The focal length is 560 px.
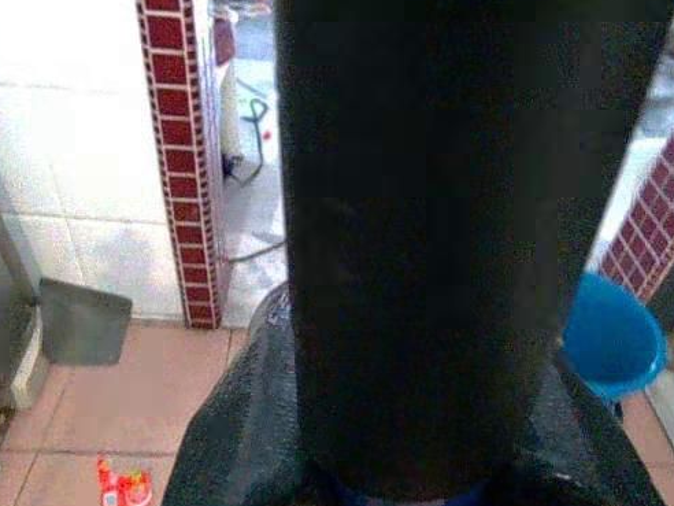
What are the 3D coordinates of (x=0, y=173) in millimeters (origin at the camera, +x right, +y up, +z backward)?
(-541, 128, -886)

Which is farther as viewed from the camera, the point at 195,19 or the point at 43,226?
the point at 43,226

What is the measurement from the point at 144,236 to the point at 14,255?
251mm

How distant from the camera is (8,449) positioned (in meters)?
0.901

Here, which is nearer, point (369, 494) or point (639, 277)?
point (369, 494)

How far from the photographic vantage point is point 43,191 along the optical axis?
2.975 ft

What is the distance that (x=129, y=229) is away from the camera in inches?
37.71

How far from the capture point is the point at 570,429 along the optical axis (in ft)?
0.202

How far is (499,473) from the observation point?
6.1 cm

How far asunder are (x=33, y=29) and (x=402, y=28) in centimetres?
83.8

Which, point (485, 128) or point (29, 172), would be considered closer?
point (485, 128)

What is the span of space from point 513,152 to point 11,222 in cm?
107.3

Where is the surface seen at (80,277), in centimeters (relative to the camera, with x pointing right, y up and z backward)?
(-48.5, -4.6, -104.1)

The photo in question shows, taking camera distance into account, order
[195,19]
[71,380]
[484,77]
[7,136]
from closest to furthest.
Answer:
1. [484,77]
2. [195,19]
3. [7,136]
4. [71,380]

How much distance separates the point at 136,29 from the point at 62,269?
50.9 centimetres

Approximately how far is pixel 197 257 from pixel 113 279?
7.40 inches

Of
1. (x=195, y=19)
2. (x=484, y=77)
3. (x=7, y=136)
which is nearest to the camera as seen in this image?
(x=484, y=77)

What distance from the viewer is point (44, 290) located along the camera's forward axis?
1.045 m

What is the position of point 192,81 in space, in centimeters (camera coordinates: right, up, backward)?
(-20.1, 23.8, -76.8)

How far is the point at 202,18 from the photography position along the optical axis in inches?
29.87

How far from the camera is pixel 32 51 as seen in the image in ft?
2.455

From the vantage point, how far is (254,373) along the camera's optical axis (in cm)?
6.6

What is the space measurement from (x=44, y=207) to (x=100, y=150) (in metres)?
0.172
